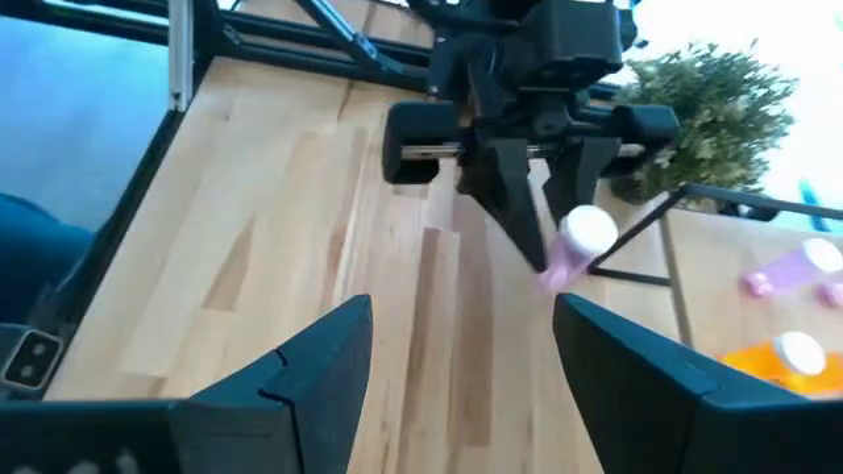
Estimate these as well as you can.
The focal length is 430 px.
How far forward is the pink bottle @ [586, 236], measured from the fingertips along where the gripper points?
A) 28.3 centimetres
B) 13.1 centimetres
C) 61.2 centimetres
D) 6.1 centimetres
B) 13.1 centimetres
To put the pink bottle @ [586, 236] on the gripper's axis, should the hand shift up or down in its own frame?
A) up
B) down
B) down
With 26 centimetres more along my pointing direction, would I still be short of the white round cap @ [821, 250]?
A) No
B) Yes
A) No
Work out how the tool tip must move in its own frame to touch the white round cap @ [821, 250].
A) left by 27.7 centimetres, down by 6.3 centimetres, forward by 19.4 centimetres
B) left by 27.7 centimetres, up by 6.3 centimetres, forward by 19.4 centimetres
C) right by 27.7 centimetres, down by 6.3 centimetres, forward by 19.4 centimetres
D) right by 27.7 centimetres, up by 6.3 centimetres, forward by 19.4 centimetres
C) right by 27.7 centimetres, down by 6.3 centimetres, forward by 19.4 centimetres
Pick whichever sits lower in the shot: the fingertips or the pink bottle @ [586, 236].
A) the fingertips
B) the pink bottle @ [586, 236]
A) the fingertips
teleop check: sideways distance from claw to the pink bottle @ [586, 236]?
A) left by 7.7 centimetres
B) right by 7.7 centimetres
B) right by 7.7 centimetres
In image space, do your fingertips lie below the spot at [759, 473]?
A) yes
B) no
B) no
